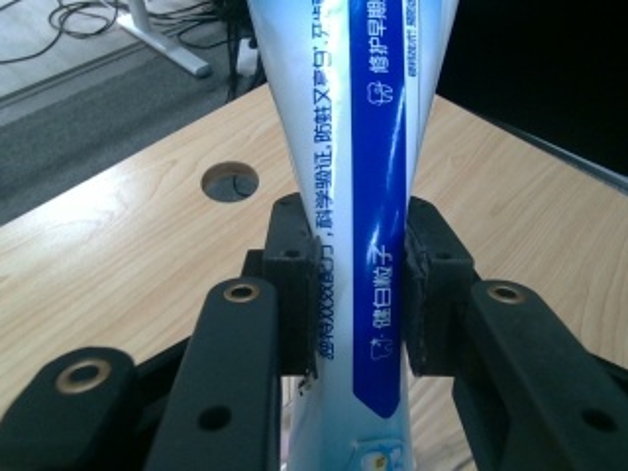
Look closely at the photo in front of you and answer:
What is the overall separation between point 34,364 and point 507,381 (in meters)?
0.293

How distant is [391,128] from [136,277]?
10.49 inches

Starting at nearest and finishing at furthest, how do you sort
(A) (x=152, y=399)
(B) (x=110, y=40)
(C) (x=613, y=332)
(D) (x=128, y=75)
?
(A) (x=152, y=399), (C) (x=613, y=332), (D) (x=128, y=75), (B) (x=110, y=40)

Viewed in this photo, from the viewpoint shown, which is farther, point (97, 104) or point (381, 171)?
point (97, 104)

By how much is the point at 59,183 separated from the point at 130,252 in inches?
38.10

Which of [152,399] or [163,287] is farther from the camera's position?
[163,287]

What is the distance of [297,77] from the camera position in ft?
0.291

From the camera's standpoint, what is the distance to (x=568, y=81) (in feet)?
1.864

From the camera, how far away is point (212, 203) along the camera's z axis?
352 mm

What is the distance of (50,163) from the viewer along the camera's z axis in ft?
3.786

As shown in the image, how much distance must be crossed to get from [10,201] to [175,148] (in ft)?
3.055

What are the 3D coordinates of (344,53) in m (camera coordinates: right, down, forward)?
(0.006, -0.037, 0.086)

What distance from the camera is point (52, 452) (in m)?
0.049

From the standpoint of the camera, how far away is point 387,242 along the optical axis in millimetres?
89

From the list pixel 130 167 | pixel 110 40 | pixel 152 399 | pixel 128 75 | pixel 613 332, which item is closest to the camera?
pixel 152 399

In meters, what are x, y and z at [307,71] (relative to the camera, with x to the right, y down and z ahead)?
(-0.001, -0.034, 0.087)

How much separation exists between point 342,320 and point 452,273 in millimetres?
24

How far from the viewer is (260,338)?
0.212 ft

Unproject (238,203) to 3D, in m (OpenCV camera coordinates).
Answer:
(-0.062, -0.027, 0.353)

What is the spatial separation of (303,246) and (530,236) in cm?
32.6

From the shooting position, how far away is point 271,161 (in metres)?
0.386

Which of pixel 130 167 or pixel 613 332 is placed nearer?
pixel 613 332

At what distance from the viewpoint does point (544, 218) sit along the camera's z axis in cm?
36.6
